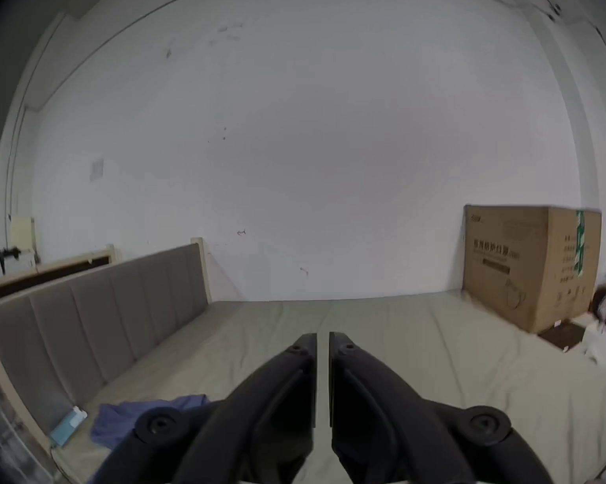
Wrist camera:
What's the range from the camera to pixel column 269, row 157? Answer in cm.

~114.5 cm

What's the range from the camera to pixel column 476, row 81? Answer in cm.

~88.7 cm

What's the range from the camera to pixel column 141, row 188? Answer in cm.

~126.7 cm

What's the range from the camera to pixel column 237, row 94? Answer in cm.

~111.9 cm

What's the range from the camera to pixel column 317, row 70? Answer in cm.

~104.3 cm

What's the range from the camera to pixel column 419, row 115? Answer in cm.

~100.2 cm

